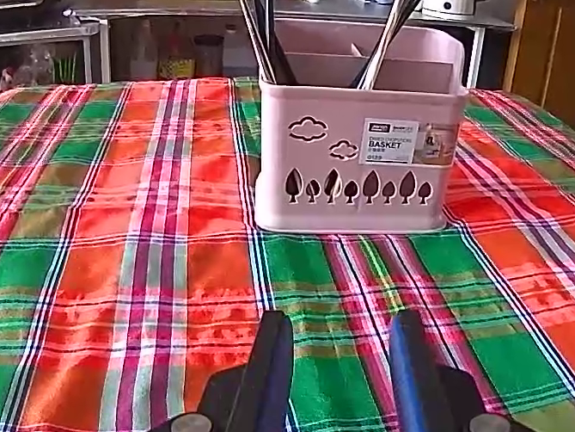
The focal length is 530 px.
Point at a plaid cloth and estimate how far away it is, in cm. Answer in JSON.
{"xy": [62, 280], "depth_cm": 30.0}
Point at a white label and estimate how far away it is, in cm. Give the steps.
Position in the image: (387, 140)
Edge pixels: (362, 141), (416, 143)
Span in pixels = √((416 - 362)² + (143 - 141)²) = 54 px
True span ≈ 3.9 cm
Distance from the camera = focal length × true span / span in pixels = 530 × 3.9 / 54 = 38.3 cm
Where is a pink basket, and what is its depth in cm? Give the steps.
Position in the image: (349, 159)
Edge pixels: (261, 124), (457, 134)
Span in pixels = √((457 - 261)² + (134 - 124)²) = 196 px
True span ≈ 13.9 cm
Distance from the camera = focal length × true span / span in pixels = 530 × 13.9 / 196 = 37.6 cm
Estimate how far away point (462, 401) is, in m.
0.086
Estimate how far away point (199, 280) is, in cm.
32.3
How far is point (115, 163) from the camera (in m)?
0.449
